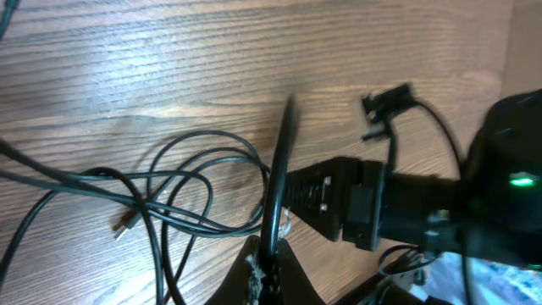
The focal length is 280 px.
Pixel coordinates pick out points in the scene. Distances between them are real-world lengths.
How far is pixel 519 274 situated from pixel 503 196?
3.173 feet

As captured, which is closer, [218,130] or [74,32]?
[74,32]

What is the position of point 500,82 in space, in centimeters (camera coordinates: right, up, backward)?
(62.5, 19.2, -74.2)

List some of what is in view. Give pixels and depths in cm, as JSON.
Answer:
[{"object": "black plug", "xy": [385, 100], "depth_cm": 24.1}, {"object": "small silver-tipped plug", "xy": [131, 221], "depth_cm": 25.5}]

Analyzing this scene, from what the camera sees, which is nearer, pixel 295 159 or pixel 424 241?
pixel 424 241

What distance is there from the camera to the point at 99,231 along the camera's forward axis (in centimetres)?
24.6

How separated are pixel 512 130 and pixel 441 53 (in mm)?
480

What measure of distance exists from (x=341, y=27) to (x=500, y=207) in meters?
0.294

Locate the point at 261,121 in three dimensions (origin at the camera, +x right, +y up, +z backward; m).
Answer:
(-0.012, 0.037, -0.323)

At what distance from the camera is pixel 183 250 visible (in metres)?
0.295

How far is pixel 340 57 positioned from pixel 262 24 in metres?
0.128

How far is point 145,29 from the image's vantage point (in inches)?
9.34

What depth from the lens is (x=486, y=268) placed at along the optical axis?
0.879 m

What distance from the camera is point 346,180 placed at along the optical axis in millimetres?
209

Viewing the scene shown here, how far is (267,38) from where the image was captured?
308mm

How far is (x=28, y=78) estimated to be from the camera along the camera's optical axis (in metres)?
0.200

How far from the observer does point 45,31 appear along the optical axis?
0.660 feet

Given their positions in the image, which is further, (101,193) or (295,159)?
(295,159)
